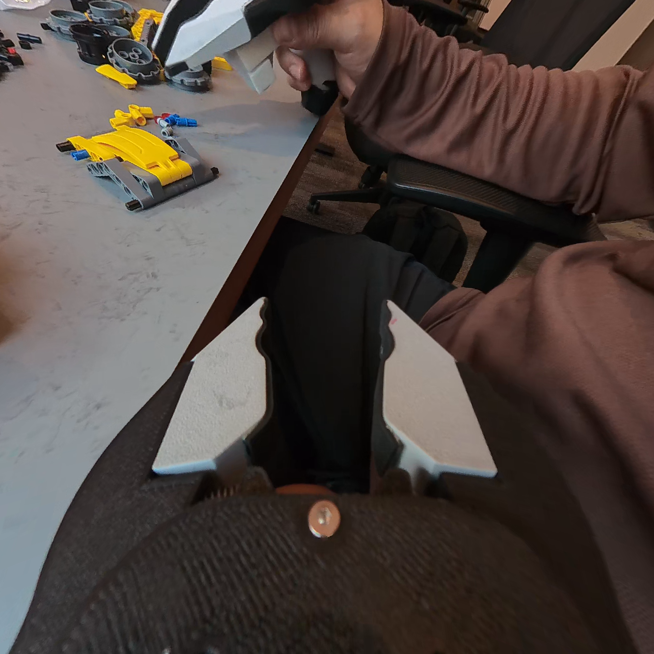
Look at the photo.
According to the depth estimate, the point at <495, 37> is 92.3 cm from the camera.
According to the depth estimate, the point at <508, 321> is 17.8 cm from the camera.
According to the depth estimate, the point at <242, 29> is 18.4 cm from the camera.
